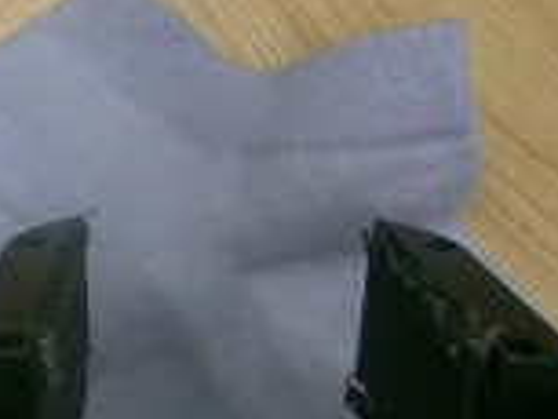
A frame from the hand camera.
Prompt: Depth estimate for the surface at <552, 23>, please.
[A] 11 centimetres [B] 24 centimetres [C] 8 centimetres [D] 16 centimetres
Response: D

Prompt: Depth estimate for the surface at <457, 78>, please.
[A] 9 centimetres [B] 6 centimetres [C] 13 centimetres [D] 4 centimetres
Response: C

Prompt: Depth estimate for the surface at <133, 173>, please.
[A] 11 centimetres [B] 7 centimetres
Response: A

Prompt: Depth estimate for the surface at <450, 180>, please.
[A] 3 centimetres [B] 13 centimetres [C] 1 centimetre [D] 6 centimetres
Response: B

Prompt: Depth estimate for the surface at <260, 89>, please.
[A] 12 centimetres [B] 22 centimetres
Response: A

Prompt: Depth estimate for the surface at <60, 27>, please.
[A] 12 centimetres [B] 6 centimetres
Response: A

